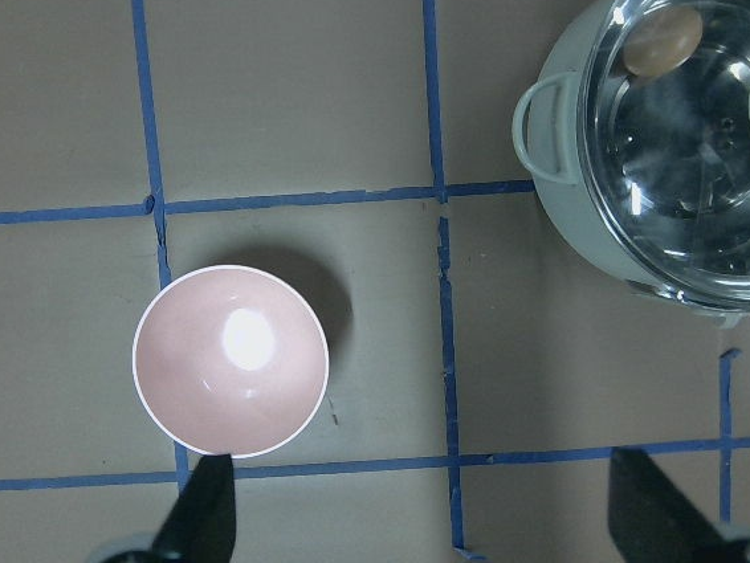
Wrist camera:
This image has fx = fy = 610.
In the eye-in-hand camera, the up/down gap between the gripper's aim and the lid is 12.5 centimeters up.
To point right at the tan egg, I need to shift 19.3 centimeters to the right and 17.2 centimeters up.
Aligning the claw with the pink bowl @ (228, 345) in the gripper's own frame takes 13.6 centimeters to the left and 6.8 centimeters down.
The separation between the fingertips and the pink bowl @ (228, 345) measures 39.2 centimeters.
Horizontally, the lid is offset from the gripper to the right.
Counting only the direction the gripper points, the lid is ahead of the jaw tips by 32.9 centimeters.
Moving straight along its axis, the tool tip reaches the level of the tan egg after 29.4 centimeters.
